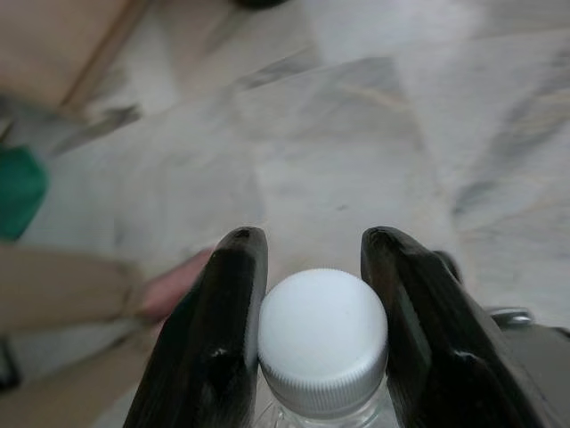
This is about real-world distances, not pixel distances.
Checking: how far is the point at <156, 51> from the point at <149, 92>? 10 cm
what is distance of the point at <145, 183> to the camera 84 cm
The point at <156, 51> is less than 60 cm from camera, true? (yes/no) No
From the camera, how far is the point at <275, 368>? 7 cm
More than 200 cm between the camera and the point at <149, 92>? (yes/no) No
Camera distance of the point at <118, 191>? 86 cm
